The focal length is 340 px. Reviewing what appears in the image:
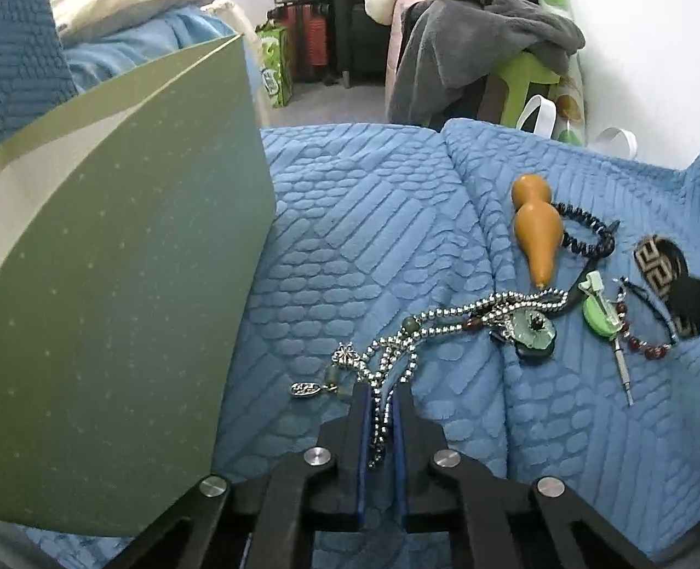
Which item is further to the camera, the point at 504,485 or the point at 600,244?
the point at 600,244

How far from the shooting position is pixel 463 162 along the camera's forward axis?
0.732ft

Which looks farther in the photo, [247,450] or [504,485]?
[247,450]

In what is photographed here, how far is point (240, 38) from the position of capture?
111mm

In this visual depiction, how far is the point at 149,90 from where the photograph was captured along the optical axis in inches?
5.04

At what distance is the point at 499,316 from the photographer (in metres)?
0.144

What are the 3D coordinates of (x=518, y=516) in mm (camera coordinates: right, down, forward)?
(37, 52, 55)

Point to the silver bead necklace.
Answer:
(439, 323)

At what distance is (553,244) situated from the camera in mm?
157

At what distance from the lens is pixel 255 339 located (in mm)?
151

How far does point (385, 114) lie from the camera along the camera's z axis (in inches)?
46.38

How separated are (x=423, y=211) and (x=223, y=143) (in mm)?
125

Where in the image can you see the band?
(658, 265)

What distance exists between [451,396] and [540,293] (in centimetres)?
7.3

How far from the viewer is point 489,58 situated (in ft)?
1.595

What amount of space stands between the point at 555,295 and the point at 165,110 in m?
0.182

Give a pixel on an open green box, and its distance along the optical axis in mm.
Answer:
(110,301), 61 mm

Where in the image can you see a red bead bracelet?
[642, 342]

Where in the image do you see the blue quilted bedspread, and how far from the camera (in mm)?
[373, 230], 190 mm

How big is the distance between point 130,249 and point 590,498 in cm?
18.4

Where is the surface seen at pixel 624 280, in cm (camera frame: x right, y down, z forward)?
(17.9, -0.6, 16.7)

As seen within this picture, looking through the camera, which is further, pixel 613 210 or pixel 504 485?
pixel 613 210
